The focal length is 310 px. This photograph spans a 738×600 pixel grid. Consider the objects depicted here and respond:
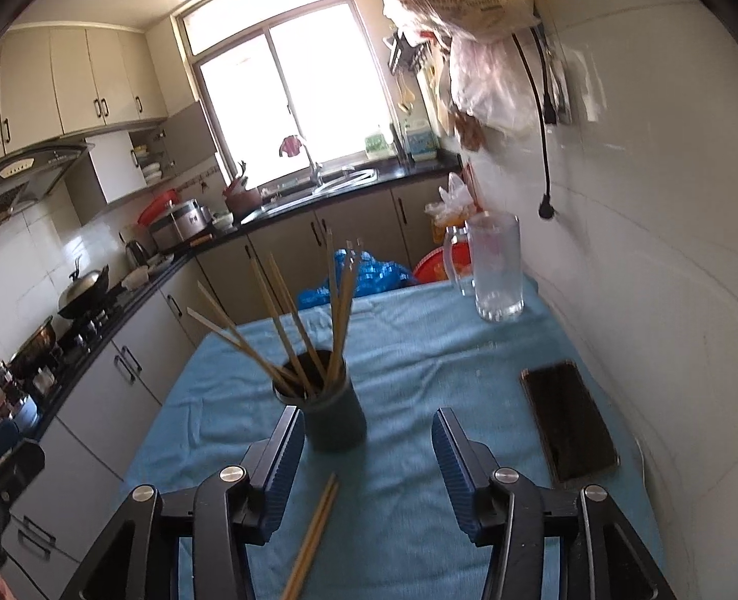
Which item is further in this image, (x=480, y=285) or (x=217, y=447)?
(x=480, y=285)

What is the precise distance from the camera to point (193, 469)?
34.9 centimetres

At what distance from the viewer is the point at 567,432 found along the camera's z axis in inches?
10.35

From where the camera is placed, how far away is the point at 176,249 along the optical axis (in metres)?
1.494

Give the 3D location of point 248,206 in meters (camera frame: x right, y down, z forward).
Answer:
(-0.727, -0.585, 1.757)

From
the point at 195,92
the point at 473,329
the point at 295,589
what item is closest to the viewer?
the point at 295,589

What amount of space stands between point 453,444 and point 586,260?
562mm

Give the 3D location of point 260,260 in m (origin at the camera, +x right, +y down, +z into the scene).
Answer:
(-0.564, -0.215, 1.559)

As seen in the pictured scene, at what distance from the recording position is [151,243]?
1.740 meters

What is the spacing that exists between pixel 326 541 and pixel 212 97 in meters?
2.394

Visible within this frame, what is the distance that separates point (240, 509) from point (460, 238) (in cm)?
45.3

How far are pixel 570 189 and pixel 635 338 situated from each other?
0.295 m

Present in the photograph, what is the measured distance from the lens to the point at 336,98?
1.680 metres

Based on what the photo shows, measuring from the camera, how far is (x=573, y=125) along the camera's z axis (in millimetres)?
387

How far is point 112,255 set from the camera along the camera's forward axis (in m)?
1.426

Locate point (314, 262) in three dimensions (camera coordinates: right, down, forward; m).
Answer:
(-0.273, -0.190, 1.562)

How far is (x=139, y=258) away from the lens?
1526 mm

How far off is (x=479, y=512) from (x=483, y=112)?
0.668 m

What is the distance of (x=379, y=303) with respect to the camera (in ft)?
1.962

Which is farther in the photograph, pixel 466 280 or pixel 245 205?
pixel 245 205

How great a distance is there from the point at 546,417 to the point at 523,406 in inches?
1.38

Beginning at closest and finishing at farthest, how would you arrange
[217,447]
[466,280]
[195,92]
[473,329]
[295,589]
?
[295,589], [217,447], [473,329], [466,280], [195,92]
